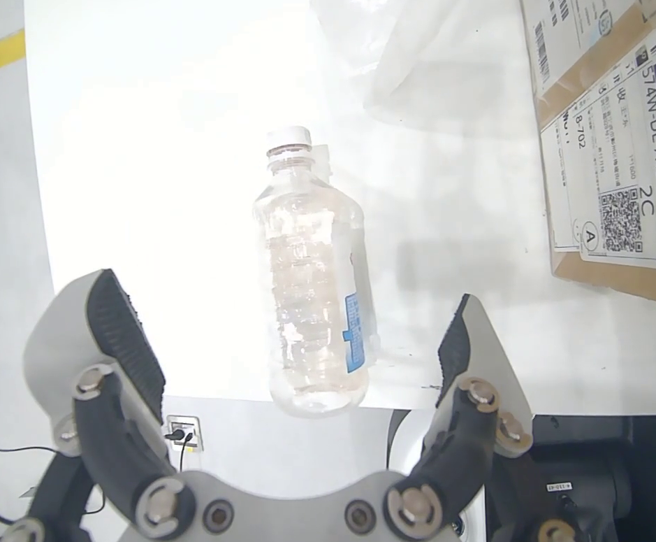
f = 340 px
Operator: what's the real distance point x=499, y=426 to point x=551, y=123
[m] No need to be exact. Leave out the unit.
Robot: 0.19
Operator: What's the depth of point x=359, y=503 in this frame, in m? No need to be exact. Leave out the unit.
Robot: 0.06
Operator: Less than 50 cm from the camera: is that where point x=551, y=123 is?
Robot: yes
